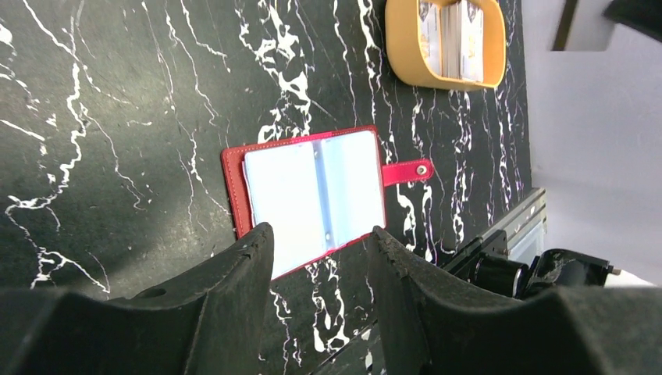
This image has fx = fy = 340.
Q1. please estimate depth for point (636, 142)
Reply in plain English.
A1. Looking through the camera, point (636, 142) is about 52.0 centimeters away.

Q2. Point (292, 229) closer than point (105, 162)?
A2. No

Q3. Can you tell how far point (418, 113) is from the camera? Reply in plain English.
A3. In camera coordinates, point (418, 113) has a depth of 37.9 centimeters.

